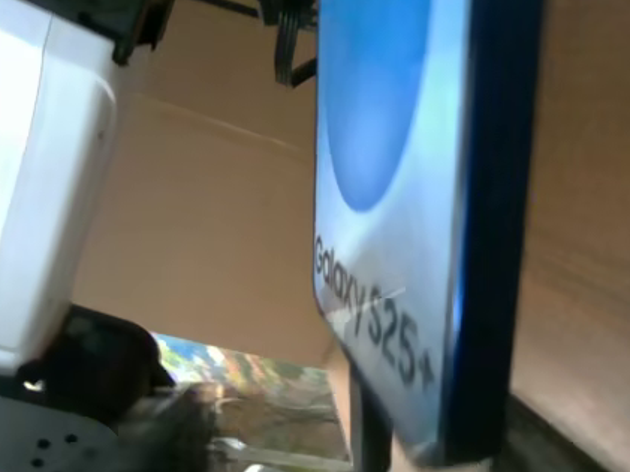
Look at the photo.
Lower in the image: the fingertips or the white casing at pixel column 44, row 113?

the fingertips

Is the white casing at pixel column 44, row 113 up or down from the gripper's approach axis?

up

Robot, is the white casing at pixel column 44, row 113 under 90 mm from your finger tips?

nope

